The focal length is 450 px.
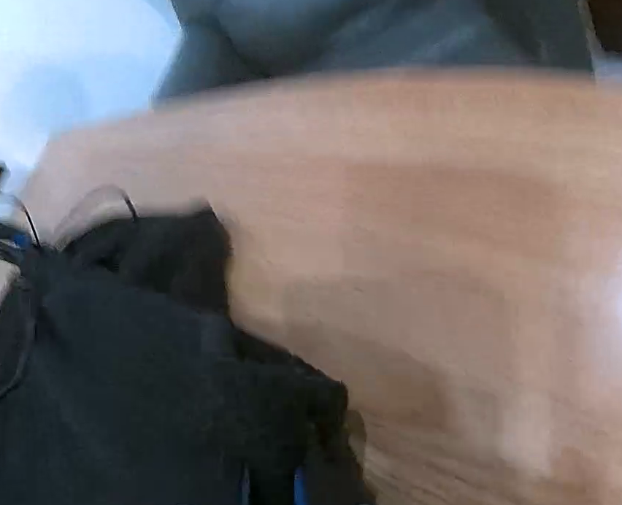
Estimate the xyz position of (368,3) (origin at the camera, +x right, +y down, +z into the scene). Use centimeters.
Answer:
(12.1, -49.1, 79.5)

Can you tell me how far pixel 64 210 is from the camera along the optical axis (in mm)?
600

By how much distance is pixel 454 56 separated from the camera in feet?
2.288

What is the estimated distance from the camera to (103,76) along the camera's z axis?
3.078ft

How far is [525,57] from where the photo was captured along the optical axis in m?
0.607

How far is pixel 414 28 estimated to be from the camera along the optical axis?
30.71 inches

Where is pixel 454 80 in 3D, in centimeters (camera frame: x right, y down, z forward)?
(8.4, -10.2, 24.4)

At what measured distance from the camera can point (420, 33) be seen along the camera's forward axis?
767mm

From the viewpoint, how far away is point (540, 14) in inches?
19.69

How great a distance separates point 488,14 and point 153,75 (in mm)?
772

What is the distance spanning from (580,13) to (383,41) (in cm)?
42.6

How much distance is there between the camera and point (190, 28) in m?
0.908

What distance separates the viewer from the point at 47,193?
69.9 cm

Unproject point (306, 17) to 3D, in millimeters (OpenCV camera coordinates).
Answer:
(1, -469, 823)

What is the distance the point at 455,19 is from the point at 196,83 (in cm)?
50.3
